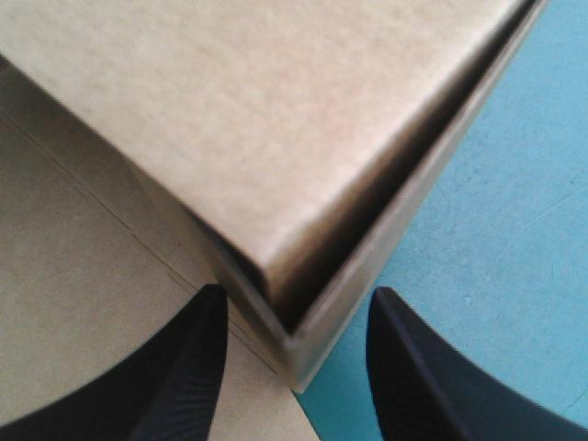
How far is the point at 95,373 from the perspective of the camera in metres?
0.230

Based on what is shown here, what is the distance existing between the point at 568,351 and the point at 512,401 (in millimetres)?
187

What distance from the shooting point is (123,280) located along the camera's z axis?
0.805ft

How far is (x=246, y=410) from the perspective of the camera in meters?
0.223

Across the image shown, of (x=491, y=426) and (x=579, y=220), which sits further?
(x=579, y=220)

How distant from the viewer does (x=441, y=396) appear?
7.2cm

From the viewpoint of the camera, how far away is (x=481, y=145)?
257 mm

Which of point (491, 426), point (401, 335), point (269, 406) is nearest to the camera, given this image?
point (491, 426)

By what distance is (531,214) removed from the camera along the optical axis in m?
0.242

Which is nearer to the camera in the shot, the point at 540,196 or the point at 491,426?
the point at 491,426

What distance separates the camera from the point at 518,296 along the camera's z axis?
0.759ft

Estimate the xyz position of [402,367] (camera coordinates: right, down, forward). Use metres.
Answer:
(0.022, 0.033, 0.090)

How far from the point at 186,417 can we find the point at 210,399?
0.85 inches

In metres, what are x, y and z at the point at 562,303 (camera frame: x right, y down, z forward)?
(0.135, 0.052, 0.230)

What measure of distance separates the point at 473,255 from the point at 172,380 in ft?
0.655

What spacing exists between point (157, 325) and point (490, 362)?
0.168m

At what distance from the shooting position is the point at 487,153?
10.05 inches
